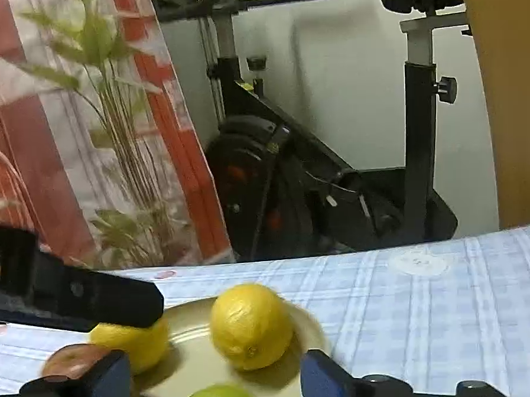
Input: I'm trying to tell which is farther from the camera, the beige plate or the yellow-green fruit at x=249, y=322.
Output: beige plate
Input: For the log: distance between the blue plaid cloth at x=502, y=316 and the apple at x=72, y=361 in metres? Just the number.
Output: 0.283
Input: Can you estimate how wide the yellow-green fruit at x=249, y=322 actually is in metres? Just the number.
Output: 0.050
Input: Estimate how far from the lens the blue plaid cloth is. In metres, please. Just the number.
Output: 0.247
